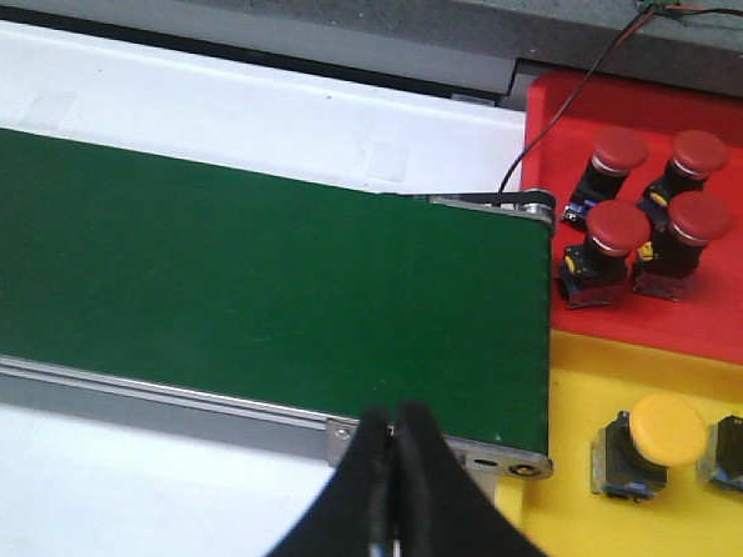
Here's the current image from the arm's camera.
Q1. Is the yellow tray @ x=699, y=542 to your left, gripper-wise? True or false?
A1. False.

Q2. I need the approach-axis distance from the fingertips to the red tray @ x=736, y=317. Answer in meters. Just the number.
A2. 0.300

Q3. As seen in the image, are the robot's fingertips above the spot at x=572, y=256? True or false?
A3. False.

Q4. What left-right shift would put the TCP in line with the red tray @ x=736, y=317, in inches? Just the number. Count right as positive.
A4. +9.3

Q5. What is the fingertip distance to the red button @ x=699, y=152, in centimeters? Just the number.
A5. 37.7

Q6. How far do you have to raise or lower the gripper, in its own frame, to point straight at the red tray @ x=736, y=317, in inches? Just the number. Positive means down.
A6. +4.0

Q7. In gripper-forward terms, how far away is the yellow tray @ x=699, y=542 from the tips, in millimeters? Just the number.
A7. 176

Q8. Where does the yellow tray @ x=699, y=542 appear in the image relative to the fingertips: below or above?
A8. Below.

